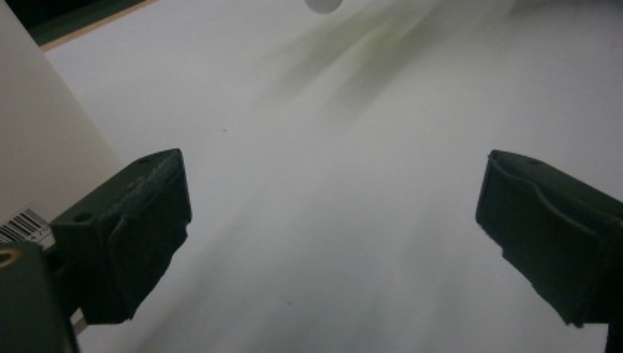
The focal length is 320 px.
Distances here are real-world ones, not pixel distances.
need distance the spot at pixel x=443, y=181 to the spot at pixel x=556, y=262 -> About 0.097 meters, straight-line.
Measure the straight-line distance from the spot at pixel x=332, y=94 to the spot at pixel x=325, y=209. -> That's roughly 0.101 meters.
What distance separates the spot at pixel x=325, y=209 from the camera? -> 0.159 meters, roughly.
